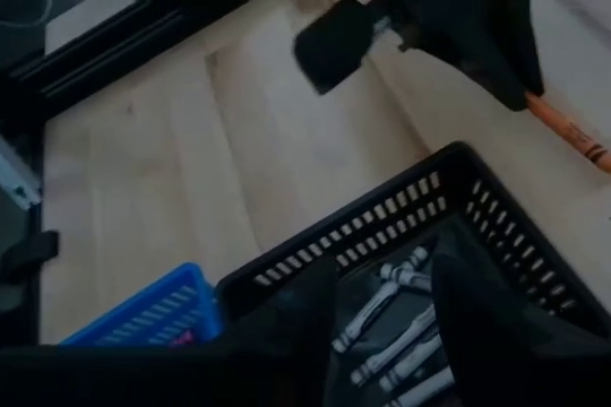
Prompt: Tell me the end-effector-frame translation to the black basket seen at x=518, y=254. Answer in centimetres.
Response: 7 cm right / 3 cm down / 7 cm forward

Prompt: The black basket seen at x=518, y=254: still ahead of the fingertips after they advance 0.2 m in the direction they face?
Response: No

